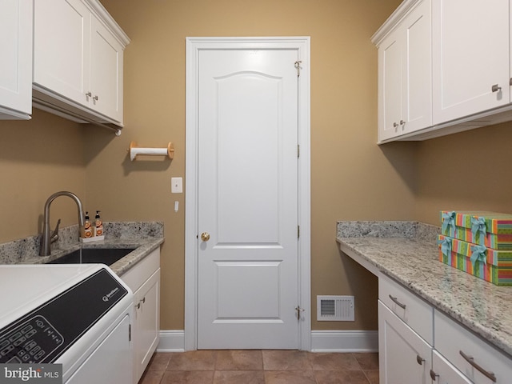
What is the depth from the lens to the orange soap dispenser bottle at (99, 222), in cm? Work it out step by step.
Edges: (98, 210), (98, 236)
Actual size across the view ≈ 18.9 cm
Size in pixels = 236 - 210 = 26 px
Focal length ≈ 290 px
Distance = focal length * actual size / size in pixels = 290 * 18.9 / 26 = 210.8 cm
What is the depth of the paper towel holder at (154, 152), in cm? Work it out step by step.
Edges: (129, 151), (174, 150)
Actual size across the view ≈ 33.6 cm
Size in pixels = sqrt((174 - 129)^2 + (151 - 150)^2) = 45 px
Distance = focal length * actual size / size in pixels = 290 * 33.6 / 45 = 216.5 cm
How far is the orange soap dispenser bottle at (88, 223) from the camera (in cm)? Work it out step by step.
Edges: (88, 212), (86, 238)
Actual size across the view ≈ 18.5 cm
Size in pixels = sqrt((88 - 86)^2 + (238 - 212)^2) = 26 px
Distance = focal length * actual size / size in pixels = 290 * 18.5 / 26 = 206.3 cm
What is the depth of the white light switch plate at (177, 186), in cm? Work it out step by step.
Edges: (176, 177), (176, 193)
Actual size across the view ≈ 12.6 cm
Size in pixels = 193 - 177 = 16 px
Distance = focal length * actual size / size in pixels = 290 * 12.6 / 16 = 228.4 cm
